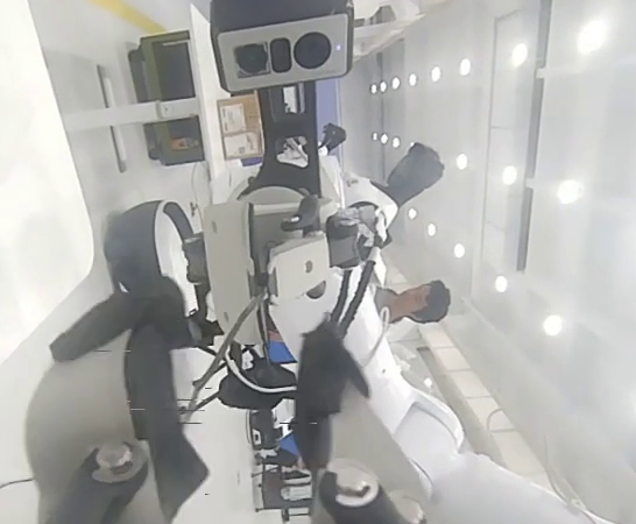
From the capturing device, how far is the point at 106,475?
82mm

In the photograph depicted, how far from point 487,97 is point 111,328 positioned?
7.141 m

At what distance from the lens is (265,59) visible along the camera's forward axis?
27.0 cm

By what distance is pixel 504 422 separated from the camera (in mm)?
6014

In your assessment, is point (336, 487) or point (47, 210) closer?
point (336, 487)

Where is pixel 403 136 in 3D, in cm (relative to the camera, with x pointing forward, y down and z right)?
(699.9, -143.4, 98.2)

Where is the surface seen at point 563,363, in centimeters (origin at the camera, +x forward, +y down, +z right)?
(560.6, 112.2, 247.1)

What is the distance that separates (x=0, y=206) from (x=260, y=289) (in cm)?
29.6

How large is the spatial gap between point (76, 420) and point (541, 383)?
6382mm

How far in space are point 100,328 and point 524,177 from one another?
21.403 feet

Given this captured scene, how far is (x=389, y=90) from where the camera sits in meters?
7.138

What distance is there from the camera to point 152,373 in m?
0.110

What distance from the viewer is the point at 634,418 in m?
4.922

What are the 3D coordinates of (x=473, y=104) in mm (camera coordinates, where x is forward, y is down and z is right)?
(6903, -1744, 1758)

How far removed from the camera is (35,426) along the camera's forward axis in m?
0.097

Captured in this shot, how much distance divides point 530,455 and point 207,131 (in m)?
5.285

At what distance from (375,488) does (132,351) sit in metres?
0.060

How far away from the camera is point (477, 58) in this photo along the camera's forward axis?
691.6 centimetres

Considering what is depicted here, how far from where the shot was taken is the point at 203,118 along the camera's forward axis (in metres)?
1.863
